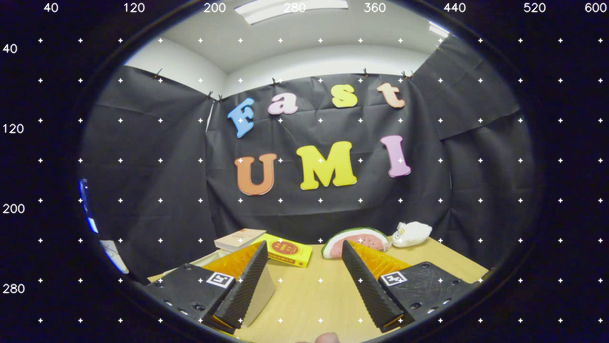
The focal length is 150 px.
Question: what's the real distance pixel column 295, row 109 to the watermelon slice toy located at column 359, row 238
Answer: 1024 mm

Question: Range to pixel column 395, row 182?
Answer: 877 mm

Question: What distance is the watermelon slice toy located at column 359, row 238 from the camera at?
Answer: 587 mm

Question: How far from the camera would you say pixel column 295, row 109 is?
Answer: 1029 mm

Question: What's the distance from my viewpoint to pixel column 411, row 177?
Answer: 861 mm

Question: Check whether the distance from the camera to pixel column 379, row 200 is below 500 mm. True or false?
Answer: false

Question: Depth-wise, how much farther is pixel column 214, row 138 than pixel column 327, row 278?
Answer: 626 mm

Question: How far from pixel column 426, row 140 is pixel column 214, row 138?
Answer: 1627 mm

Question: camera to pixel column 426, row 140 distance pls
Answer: 816 mm

